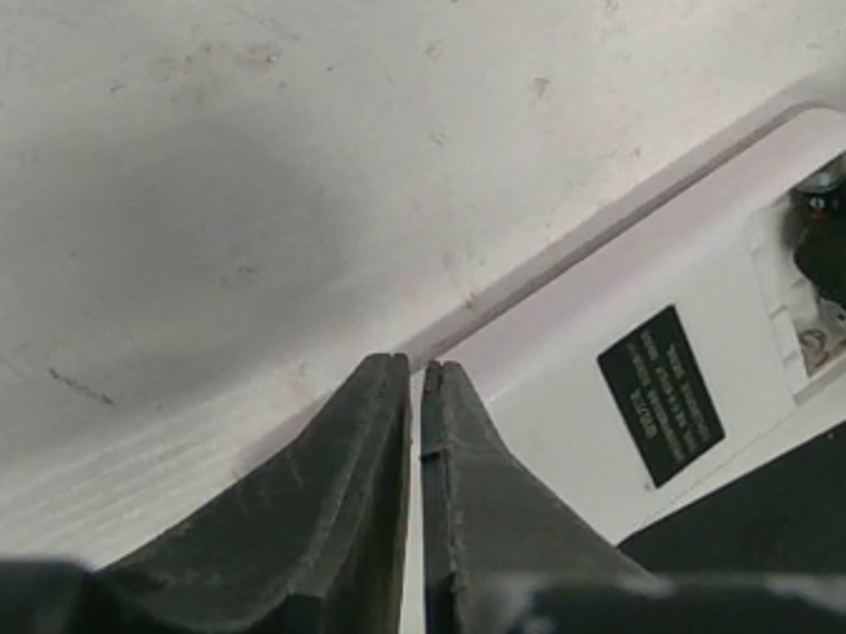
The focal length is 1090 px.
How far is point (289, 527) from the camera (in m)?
0.086
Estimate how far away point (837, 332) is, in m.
0.219
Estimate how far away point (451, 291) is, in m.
0.188
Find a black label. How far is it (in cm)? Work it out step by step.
Location: (649, 364)
Endpoints: (623, 414), (701, 379)
Size in the image = sqrt((701 - 623)^2 + (414 - 379)^2) = 85 px
Actual size: about 1.6 cm
Distance from the camera = focal length * actual size / size in the image = 1090 * 1.6 / 85 = 20.5 cm
